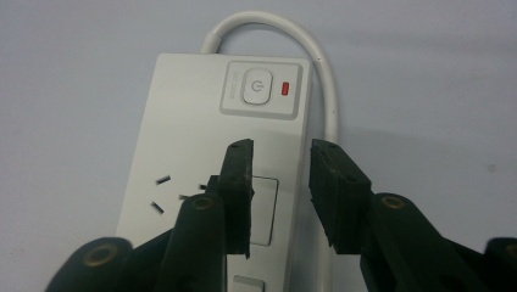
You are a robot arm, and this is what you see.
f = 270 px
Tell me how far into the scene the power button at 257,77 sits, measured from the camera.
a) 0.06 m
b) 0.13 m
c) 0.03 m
b
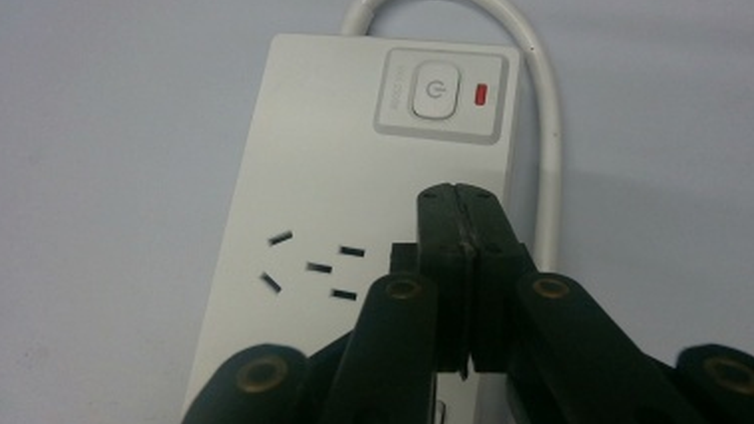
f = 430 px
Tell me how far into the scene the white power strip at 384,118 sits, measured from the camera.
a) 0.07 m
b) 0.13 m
b
